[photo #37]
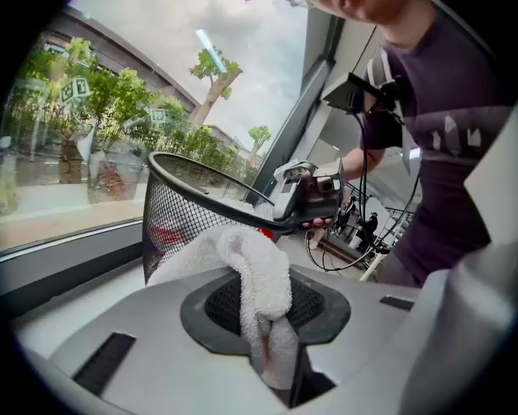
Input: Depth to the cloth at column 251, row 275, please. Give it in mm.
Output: approximately 90mm
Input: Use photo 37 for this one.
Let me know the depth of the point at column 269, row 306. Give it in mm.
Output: approximately 77mm
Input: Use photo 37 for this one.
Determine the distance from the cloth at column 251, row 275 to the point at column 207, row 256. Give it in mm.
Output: approximately 45mm
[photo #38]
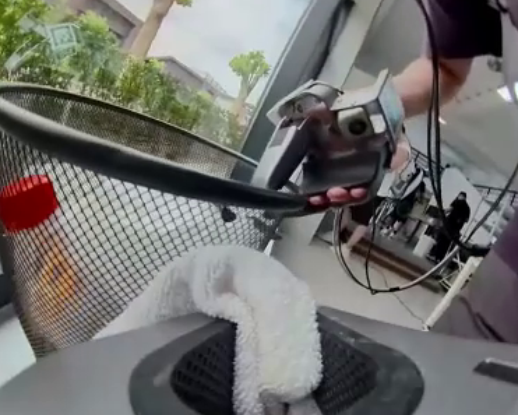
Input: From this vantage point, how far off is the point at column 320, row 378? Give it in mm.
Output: approximately 83mm
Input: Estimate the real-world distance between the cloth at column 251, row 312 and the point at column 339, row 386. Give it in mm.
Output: approximately 52mm
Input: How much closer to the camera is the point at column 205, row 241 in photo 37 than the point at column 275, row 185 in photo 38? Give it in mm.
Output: 84mm
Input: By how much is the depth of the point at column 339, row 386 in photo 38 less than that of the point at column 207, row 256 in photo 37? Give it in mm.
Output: 32mm
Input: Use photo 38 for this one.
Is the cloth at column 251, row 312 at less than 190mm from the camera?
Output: yep
